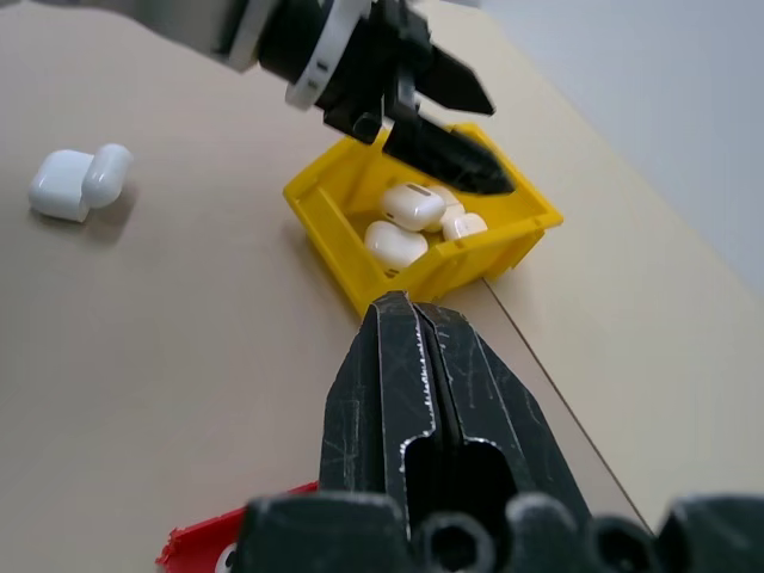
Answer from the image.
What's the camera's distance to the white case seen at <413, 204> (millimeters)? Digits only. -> 378
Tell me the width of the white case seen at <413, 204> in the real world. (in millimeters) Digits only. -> 48
